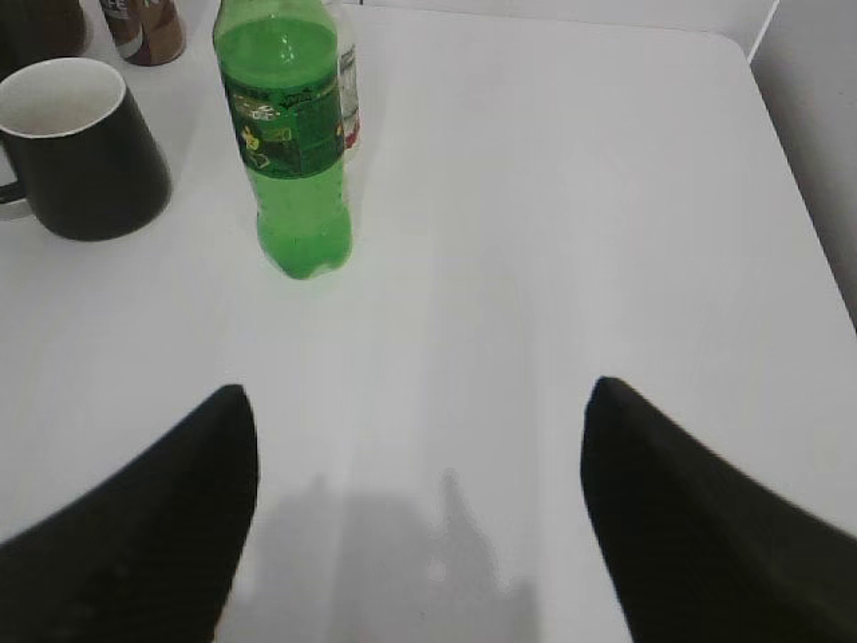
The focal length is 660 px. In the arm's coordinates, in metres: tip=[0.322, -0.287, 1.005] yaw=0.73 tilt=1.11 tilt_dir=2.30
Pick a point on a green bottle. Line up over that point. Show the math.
Green bottle: at (275, 46)
Spot straight below the gripper: below the picture
Offset right in the picture ≈ -0.064 m
Offset up in the picture ≈ 0.218 m
Picture right, in the arm's axes = (cos(yaw), sin(yaw)) = (cos(0.73), sin(0.73)) = (0.745, 0.667)
Picture up, in the arm's axes = (-sin(yaw), cos(yaw)) = (-0.667, 0.745)
Move = offset right × picture right + offset up × picture up = -0.064 × (0.745, 0.667) + 0.218 × (-0.667, 0.745) = (-0.193, 0.120) m
New position = tip + move = (0.322, -0.287) + (-0.193, 0.120) = (0.129, -0.167) m
Length of the move = √((-0.193)² + 0.120²) = 0.227 m
Lined up already (within 0.02 m)? 0.227 ≥ 0.02, so no
